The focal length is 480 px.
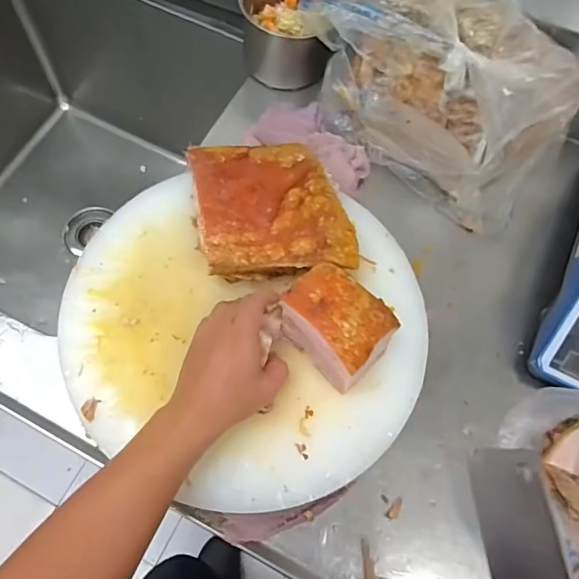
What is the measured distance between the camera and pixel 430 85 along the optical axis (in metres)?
0.60

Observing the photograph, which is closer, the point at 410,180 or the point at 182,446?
the point at 182,446

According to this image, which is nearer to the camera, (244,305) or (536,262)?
(244,305)

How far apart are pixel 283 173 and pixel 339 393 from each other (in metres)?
0.22

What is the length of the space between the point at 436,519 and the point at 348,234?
12.11 inches

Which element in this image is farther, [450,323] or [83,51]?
[83,51]

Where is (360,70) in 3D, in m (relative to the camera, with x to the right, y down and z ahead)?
(0.086, -0.267, 0.608)

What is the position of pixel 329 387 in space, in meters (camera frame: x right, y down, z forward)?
(0.037, 0.092, 0.449)

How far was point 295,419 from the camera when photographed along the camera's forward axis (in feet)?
1.42

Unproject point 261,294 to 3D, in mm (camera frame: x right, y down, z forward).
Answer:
(-26, 5, 431)

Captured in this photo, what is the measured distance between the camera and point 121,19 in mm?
1059

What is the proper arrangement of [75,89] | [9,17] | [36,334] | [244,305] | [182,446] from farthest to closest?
[75,89] > [9,17] > [36,334] > [244,305] > [182,446]

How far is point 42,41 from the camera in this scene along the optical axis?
1.00 m

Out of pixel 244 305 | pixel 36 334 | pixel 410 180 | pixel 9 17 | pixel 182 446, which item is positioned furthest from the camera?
pixel 9 17

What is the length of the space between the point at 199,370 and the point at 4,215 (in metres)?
0.82

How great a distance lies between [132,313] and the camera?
46.3 centimetres

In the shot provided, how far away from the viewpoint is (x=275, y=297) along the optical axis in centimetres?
43.8

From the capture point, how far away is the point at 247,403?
0.39 m

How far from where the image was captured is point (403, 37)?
1.895ft

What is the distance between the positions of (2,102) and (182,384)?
1.01 meters

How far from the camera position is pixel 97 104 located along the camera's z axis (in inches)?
45.42

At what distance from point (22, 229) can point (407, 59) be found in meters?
0.82

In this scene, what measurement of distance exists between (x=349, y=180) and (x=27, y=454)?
1206mm
